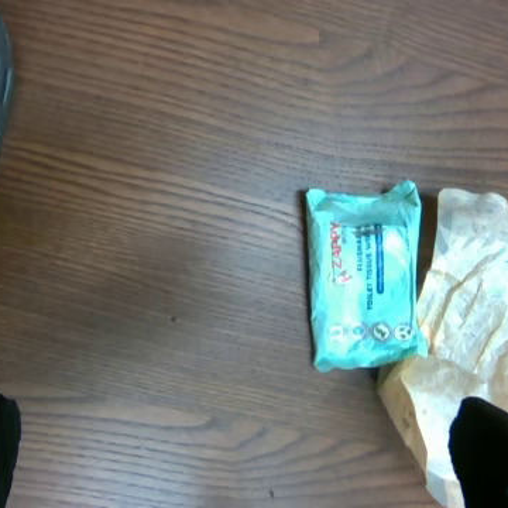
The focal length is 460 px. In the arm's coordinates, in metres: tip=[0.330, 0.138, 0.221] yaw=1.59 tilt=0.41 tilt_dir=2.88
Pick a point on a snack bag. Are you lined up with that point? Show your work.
Snack bag: at (503, 274)
Where the gripper would land: (190, 281)
Offset right in the image: about 0.202 m
Offset up in the image: about 0.009 m
Image right, in the arm's axes = (cos(yaw), sin(yaw)) = (cos(1.59), sin(1.59)) = (-0.019, 1.000)
Image up, in the arm's axes = (-sin(yaw), cos(yaw)) = (-1.000, -0.019)
Move = offset right * image right + offset up * image up = 0.202 * (-0.019, 1.000) + 0.009 * (-1.000, -0.019) = (-0.013, 0.202) m
Goal = tip + move = (0.330, 0.138) + (-0.013, 0.202) = (0.317, 0.340) m
Length of the move = sqrt((-0.013)^2 + 0.202^2) = 0.202 m
Lined up (within 0.02 m)? 0.202 >= 0.02, so no
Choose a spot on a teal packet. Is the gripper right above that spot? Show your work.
Teal packet: at (361, 226)
Where the gripper would land: (190, 281)
Offset right in the image: about 0.114 m
Offset up in the image: about 0.040 m
Image right, in the arm's axes = (cos(yaw), sin(yaw)) = (cos(1.59), sin(1.59)) = (-0.019, 1.000)
Image up, in the arm's axes = (-sin(yaw), cos(yaw)) = (-1.000, -0.019)
Move = offset right * image right + offset up * image up = 0.114 * (-0.019, 1.000) + 0.040 * (-1.000, -0.019) = (-0.042, 0.113) m
Goal = tip + move = (0.330, 0.138) + (-0.042, 0.113) = (0.288, 0.251) m
Length of the move = sqrt((-0.042)^2 + 0.113^2) = 0.121 m
Lined up (within 0.02 m)? 0.121 >= 0.02, so no
